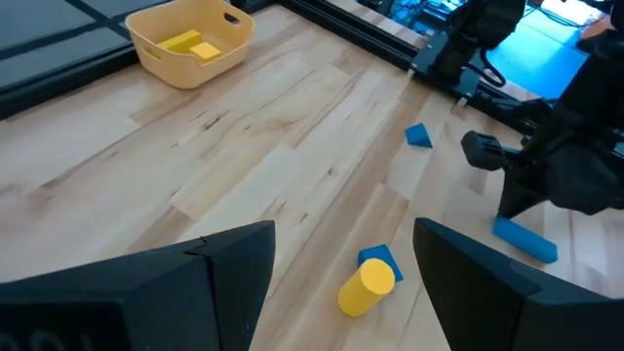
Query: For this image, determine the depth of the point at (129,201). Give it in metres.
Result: The point at (129,201) has a depth from the camera of 0.301 m.
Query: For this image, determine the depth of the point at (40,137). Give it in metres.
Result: The point at (40,137) has a depth from the camera of 0.317 m.
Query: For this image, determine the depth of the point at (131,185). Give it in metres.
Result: The point at (131,185) has a depth from the camera of 0.311 m.
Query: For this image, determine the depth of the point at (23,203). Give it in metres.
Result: The point at (23,203) has a depth from the camera of 0.274 m.
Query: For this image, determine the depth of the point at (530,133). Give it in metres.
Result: The point at (530,133) has a depth from the camera of 0.562 m.
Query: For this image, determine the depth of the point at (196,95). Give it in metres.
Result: The point at (196,95) has a depth from the camera of 0.415 m.
